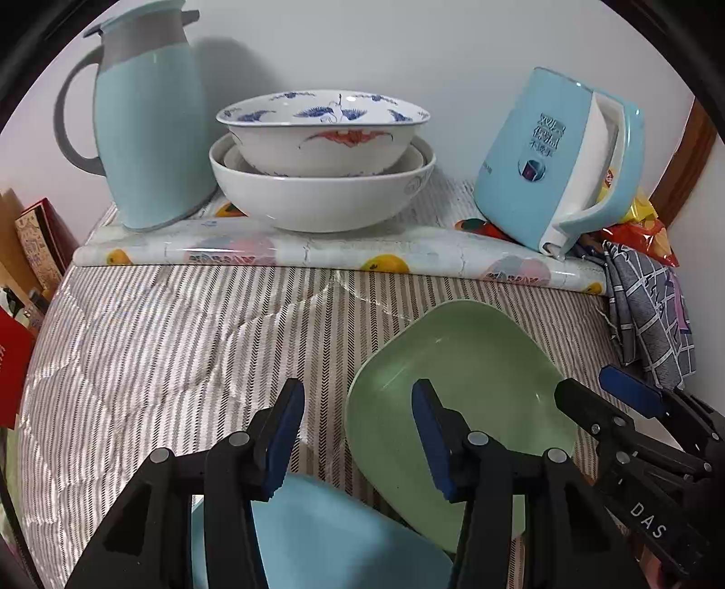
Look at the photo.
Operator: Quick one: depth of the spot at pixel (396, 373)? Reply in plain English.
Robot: The depth at the spot at pixel (396, 373) is 0.17 m.
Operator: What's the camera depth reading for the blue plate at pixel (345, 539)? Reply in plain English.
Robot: Relative to the camera, the blue plate at pixel (345, 539) sits at a depth of 0.10 m.
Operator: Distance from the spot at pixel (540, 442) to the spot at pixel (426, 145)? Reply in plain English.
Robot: Going straight from the spot at pixel (426, 145) to the spot at pixel (540, 442) covers 0.26 m.
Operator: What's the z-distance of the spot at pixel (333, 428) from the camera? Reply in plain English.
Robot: The depth at the spot at pixel (333, 428) is 0.16 m.
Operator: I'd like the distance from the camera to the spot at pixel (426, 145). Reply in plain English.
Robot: Seen from the camera, the spot at pixel (426, 145) lies at a depth of 0.22 m.
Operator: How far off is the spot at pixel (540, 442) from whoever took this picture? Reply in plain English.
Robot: Relative to the camera, the spot at pixel (540, 442) sits at a depth of 0.15 m.
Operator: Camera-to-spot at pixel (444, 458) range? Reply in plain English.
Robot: The distance between the lens and the spot at pixel (444, 458) is 0.07 m.
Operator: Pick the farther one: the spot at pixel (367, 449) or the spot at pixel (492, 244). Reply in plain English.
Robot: For the spot at pixel (367, 449) versus the spot at pixel (492, 244), the deeper object is the spot at pixel (492, 244).
